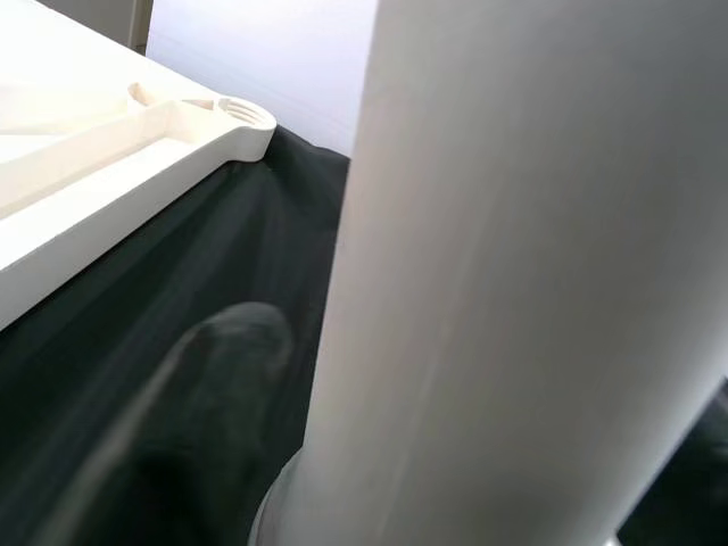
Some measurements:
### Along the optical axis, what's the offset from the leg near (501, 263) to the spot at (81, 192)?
Roughly 7.8 inches farther from the camera.

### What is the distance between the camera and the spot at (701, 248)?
Somewhere near 2.5 inches.

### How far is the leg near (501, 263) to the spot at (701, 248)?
They're about 1.0 inches apart.

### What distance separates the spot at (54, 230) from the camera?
Looks like 9.0 inches.

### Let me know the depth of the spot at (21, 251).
It's 8.2 inches away.

